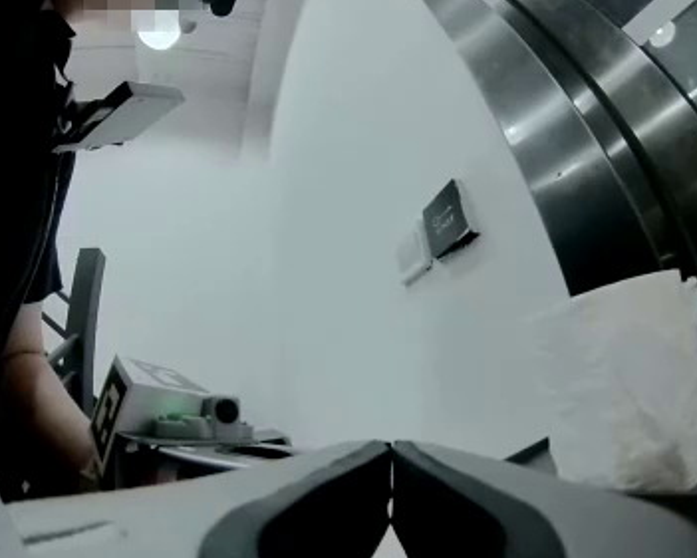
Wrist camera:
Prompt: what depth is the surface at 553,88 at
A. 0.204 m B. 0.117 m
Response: A

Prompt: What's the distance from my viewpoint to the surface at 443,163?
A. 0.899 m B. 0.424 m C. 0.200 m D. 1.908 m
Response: B

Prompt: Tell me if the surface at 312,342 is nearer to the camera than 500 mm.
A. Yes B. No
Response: B

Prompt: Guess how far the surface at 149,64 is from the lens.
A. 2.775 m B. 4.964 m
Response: A

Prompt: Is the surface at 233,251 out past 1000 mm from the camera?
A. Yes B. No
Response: A

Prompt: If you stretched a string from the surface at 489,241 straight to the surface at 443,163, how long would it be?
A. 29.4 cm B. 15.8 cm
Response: B

